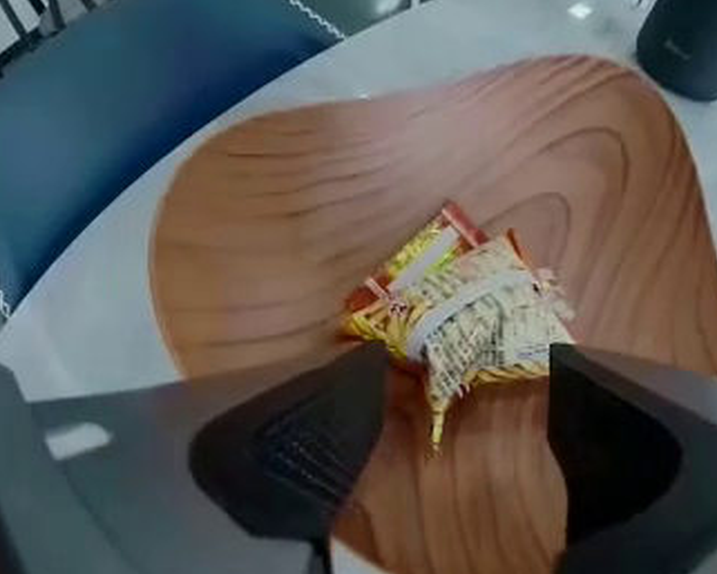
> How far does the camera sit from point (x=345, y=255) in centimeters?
20.3 cm
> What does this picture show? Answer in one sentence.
A gripper with dark fingers is reaching toward small, colourful printed packets lying on a brown wood-grained tray on a pale table, with a blue chair beside it.
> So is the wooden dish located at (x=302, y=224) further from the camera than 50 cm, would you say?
No
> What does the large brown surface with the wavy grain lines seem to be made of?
Wood
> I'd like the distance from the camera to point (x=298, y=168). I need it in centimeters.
21.8 cm
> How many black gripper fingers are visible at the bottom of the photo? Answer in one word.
Two
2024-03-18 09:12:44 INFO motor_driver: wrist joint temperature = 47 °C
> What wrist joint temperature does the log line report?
47 °C
